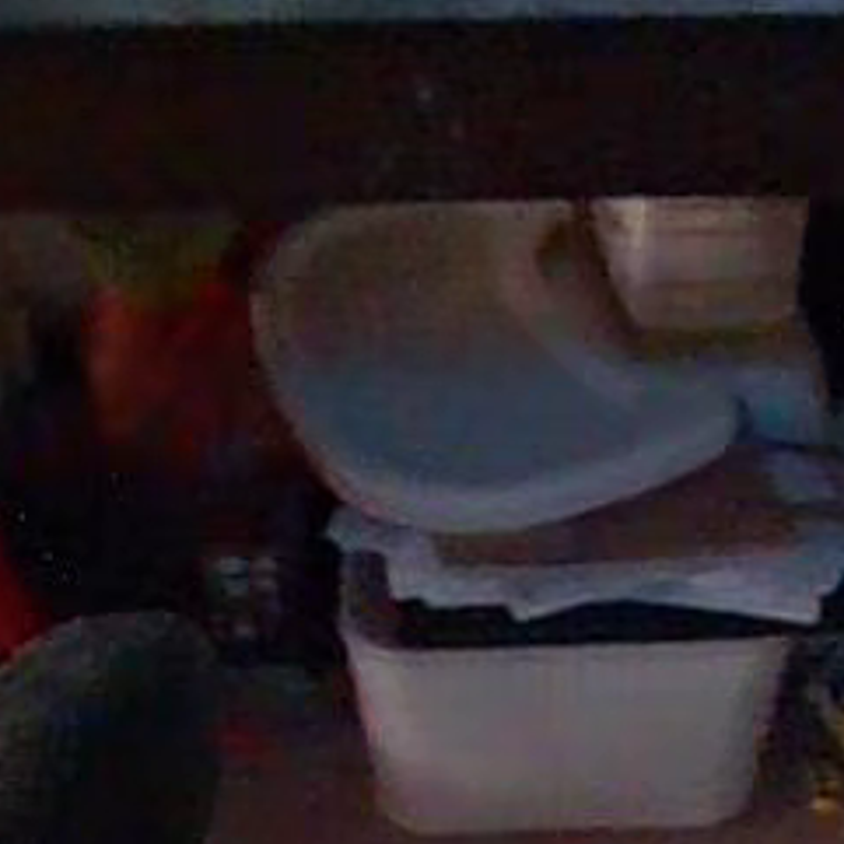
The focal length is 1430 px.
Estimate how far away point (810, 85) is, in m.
0.501
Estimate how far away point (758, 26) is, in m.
0.483
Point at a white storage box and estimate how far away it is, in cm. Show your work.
Position in the image: (611, 733)
Opposite edges: (355, 689), (754, 763)
Size in pixels = √((754 - 355)² + (763 - 689)²) = 406 px
True size ≈ 29.1 cm
Distance = focal length · true size / size in pixels = 1430 · 29.1 / 406 = 102.5 cm
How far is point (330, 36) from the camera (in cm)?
46.7
